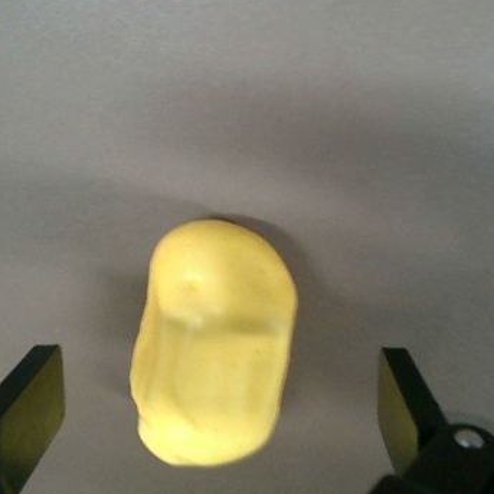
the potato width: 0.050 m
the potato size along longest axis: 0.080 m
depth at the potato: 0.170 m
